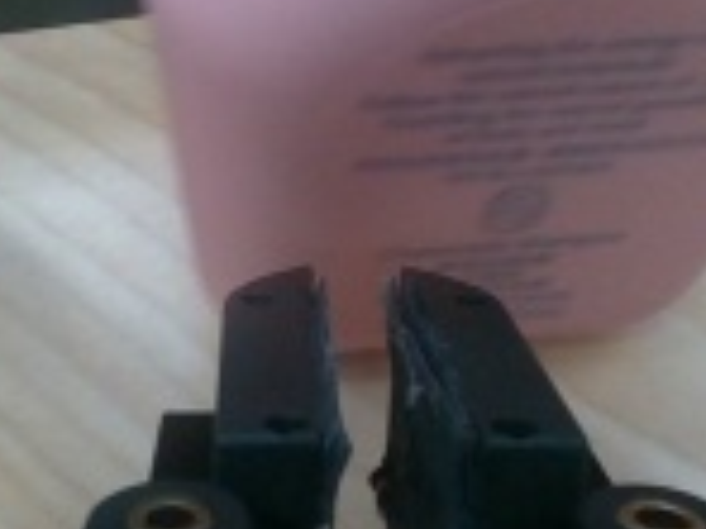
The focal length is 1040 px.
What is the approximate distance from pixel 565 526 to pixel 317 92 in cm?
4.1

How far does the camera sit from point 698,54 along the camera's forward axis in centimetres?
9.1

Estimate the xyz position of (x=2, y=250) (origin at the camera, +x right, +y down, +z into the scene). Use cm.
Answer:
(-5.2, -0.2, 14.9)

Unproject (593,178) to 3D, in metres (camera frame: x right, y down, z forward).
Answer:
(0.024, -0.008, 0.106)

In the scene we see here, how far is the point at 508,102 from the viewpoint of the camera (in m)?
0.094

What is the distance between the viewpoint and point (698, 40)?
90mm

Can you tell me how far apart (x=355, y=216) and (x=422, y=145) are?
10 millimetres

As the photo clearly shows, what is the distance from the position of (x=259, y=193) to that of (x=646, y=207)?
0.041 meters

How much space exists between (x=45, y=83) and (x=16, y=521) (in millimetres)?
73

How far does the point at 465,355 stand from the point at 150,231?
0.251 feet

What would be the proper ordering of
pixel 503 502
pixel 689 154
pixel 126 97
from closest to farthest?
1. pixel 503 502
2. pixel 689 154
3. pixel 126 97

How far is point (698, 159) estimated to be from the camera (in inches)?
4.16

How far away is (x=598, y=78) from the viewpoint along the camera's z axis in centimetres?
9.3

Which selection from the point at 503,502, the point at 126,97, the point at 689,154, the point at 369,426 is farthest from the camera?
the point at 126,97

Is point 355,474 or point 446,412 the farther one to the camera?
point 355,474

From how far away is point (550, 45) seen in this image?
0.088 metres

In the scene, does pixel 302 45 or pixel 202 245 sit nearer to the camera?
pixel 302 45

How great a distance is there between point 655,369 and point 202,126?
78mm

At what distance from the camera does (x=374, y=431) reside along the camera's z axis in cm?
12.8

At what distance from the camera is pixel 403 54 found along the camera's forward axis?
0.286 feet

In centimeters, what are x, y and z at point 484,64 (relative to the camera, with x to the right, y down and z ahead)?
(1.1, -1.7, 8.9)

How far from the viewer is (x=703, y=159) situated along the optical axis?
106 mm

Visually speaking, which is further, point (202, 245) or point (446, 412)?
point (202, 245)
